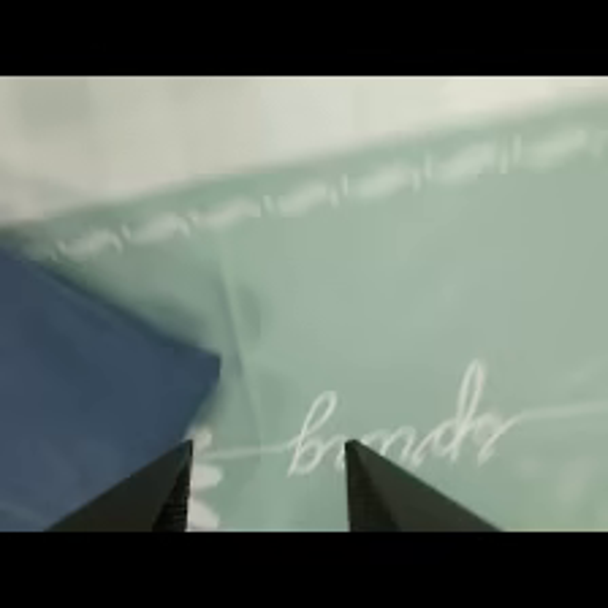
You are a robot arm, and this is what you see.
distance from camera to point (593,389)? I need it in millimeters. 268 millimetres
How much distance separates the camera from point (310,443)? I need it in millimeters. 308 millimetres
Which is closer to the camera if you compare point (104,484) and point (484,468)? point (484,468)
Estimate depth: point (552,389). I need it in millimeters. 274 millimetres
